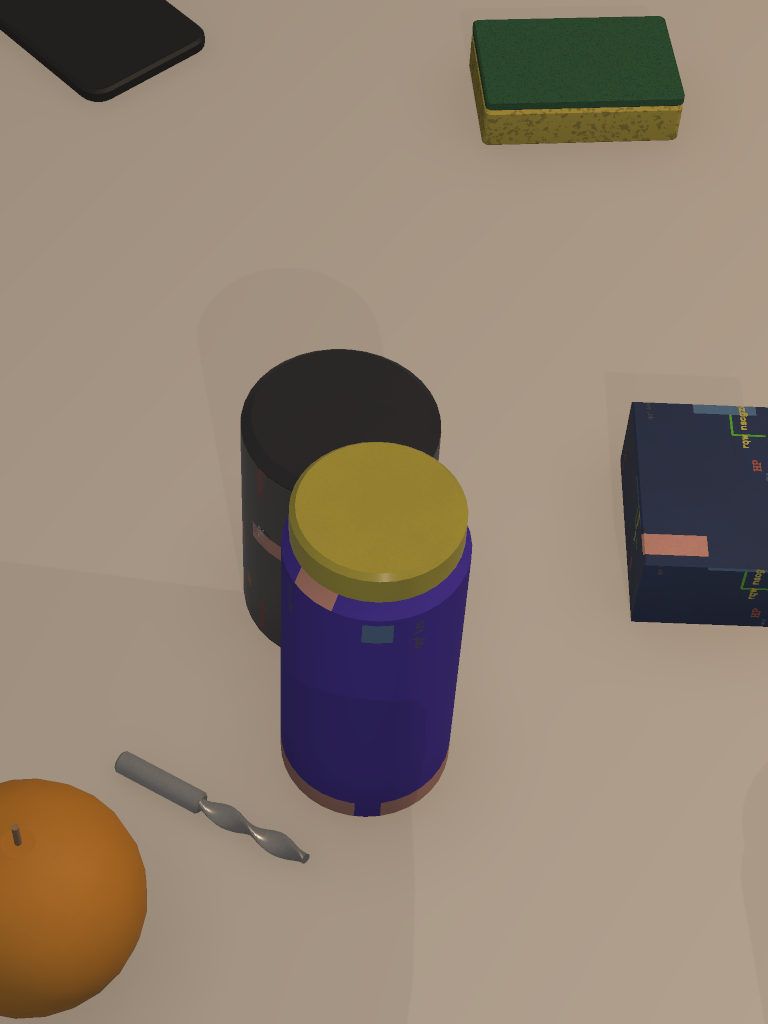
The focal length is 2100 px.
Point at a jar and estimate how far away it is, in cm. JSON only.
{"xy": [371, 626], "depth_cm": 68.8}
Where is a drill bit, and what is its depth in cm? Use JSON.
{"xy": [209, 808], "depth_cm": 78.2}
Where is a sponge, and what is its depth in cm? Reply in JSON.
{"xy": [575, 80], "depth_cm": 101.7}
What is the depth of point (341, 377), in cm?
78.1
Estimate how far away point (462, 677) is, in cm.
83.1
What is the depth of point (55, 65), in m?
1.042
